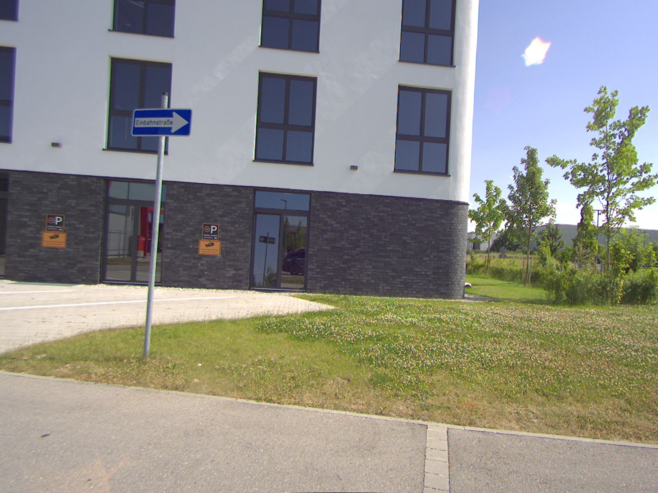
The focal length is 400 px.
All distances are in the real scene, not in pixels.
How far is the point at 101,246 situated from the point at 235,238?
372 centimetres

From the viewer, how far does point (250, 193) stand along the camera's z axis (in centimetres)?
1182

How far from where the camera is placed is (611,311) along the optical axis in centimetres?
934

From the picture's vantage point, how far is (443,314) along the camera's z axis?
8000 mm

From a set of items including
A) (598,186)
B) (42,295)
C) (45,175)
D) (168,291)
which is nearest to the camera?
(42,295)

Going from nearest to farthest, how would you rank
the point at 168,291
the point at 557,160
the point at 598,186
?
1. the point at 168,291
2. the point at 598,186
3. the point at 557,160

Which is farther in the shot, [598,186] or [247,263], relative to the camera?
[598,186]

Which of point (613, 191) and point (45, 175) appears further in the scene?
point (613, 191)

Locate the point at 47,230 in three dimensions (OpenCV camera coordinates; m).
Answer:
(-7.69, -0.41, 11.31)

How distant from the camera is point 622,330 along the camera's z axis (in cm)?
675

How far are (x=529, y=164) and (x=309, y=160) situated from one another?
13.4 metres

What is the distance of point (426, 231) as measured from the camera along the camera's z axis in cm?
1209

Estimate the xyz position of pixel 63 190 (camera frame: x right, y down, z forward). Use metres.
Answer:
(-7.23, -1.47, 11.30)

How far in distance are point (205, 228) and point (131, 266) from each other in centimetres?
234

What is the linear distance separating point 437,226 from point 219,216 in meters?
6.41

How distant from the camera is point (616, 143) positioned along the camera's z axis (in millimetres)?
13792

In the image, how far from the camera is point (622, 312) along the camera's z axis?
9.05 m

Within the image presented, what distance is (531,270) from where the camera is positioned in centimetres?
2149

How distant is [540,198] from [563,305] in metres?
11.7

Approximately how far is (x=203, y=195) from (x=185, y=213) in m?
0.71

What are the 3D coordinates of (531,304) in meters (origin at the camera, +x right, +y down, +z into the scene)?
(5.25, 1.45, 10.32)

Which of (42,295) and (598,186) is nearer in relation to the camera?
(42,295)

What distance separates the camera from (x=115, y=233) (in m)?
11.9
